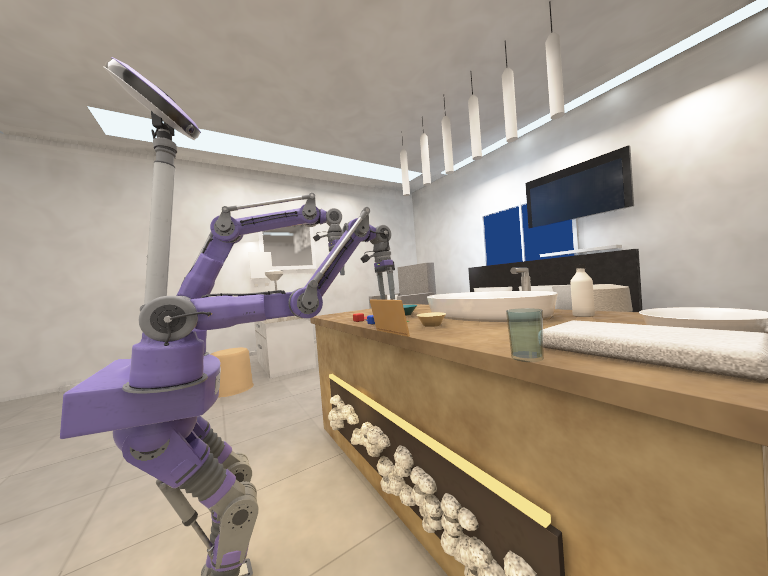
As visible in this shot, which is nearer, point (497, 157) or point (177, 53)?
point (177, 53)

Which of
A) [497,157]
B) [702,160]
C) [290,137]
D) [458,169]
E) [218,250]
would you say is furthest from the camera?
[458,169]

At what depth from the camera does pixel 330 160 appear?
463.5 cm

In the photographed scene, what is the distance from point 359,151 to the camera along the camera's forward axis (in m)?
4.42

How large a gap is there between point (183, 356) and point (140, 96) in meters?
0.72

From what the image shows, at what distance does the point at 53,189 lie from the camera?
3495 mm

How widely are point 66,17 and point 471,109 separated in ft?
11.25

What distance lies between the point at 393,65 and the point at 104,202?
4254mm

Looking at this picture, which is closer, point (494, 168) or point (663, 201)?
point (663, 201)

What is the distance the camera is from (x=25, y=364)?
3330mm

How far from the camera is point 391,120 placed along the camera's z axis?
11.968ft

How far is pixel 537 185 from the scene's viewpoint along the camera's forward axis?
3.98m

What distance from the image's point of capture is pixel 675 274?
9.838 feet

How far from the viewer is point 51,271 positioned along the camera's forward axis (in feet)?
11.37

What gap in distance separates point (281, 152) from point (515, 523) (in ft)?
16.04

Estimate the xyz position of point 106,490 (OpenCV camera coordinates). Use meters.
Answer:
(-1.590, 1.160, 1.541)

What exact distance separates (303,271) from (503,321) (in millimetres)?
4571

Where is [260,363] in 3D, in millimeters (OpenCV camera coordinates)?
(-1823, 1114, 3969)

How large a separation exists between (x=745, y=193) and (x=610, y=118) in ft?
5.19

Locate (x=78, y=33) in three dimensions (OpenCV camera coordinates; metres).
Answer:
(-2.452, -2.043, 2.159)

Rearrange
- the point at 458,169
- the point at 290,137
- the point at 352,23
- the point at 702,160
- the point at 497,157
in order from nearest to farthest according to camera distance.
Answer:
the point at 352,23, the point at 702,160, the point at 290,137, the point at 497,157, the point at 458,169

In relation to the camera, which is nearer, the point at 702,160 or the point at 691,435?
the point at 691,435

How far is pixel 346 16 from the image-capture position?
2.19 metres
